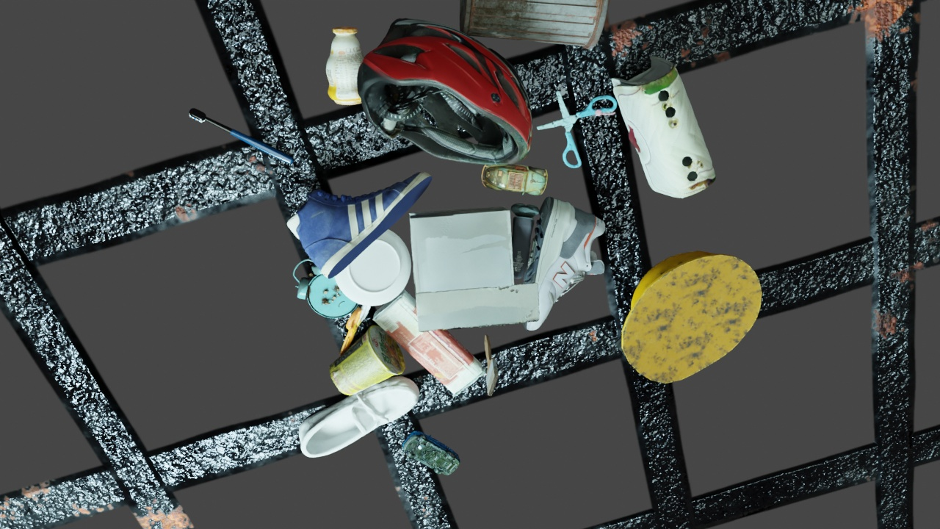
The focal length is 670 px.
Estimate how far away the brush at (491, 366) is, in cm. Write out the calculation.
Edges: (487, 336), (489, 396)
Actual size across the view: about 10.7 cm
Size in the image = sqrt((489 - 487)^2 + (396 - 336)^2) = 60 px
Distance from the camera = focal length * actual size / size in the image = 670 * 10.7 / 60 = 119.5 cm
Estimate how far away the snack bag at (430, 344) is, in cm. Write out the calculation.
Edges: (387, 303), (471, 384)
Actual size across the view: about 21.2 cm
Size in the image = sqrt((471 - 387)^2 + (384 - 303)^2) = 117 px
Distance from the camera = focal length * actual size / size in the image = 670 * 21.2 / 117 = 121.4 cm
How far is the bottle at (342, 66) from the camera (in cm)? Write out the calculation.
Edges: (346, 27), (342, 105)
Actual size across the view: about 11.7 cm
Size in the image = sqrt((346 - 342)^2 + (105 - 27)^2) = 78 px
Distance from the camera = focal length * actual size / size in the image = 670 * 11.7 / 78 = 100.5 cm
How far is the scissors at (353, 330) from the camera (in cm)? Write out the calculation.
Edges: (367, 305), (340, 352)
Actual size across the view: about 9.6 cm
Size in the image = sqrt((367 - 340)^2 + (352 - 305)^2) = 54 px
Distance from the camera = focal length * actual size / size in the image = 670 * 9.6 / 54 = 119.1 cm
